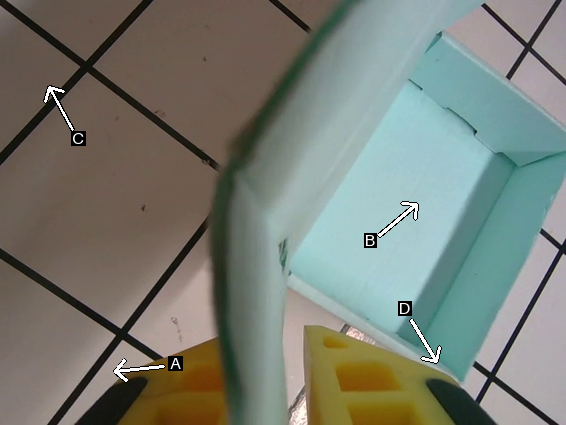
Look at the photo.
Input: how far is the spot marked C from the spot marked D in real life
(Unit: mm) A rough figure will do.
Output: 250 millimetres
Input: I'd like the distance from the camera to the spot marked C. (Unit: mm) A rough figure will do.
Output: 179 millimetres
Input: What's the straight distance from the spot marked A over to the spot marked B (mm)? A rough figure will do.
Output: 193 millimetres
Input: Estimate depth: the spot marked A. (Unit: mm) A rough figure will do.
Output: 178 millimetres
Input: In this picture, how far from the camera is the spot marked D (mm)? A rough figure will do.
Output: 188 millimetres
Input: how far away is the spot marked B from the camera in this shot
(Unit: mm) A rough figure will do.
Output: 216 millimetres
